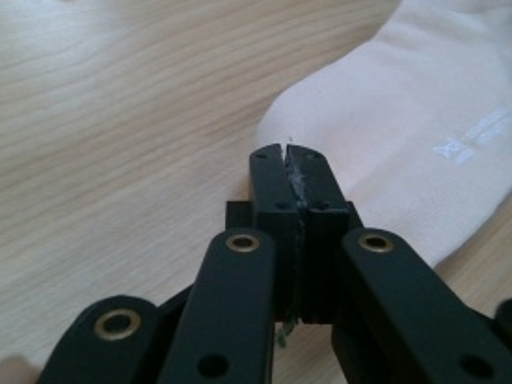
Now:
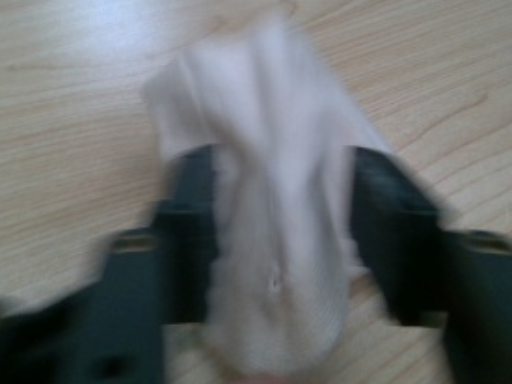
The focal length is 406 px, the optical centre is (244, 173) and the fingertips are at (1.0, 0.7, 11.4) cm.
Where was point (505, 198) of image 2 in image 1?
[334, 30]
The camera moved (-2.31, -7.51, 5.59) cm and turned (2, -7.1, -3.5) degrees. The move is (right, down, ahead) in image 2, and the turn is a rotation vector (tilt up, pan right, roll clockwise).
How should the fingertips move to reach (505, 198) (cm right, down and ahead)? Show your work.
Match in image 1: (334, 30)
Lens distortion: small
Without the rotation = (334, 30) rotated by (-2, 7.1, 3.5) degrees = (396, 48)
Disparity in y = 48 - 198 = -150 px
Pixels from centre = 48 - 173 = -125 px
Depth = (focal length · move down - pixels from centre · move ahead) / disparity = (406 · (-7.51) - (-125) · 5.59) / (-150) = (-3049.06 - (-698.75)) / (-150) = -2350.31 / (-150) = 15.7 cm
Right of the camera = (x - centre x) · depth / focal length = (505 - 244) · 15.7 / 406 = 10.1 cm
Down from the camera = (y - centre y) · depth / focal length = (198 - 173) · 15.7 / 406 = 1.0 cm
Offset = (right, down, depth) - fingertips = (10.1, 1.0, 15.7) - (1.0, 0.7, 11.4) = (9.1, 0.3, 4.3) cm
Between the fingers? no
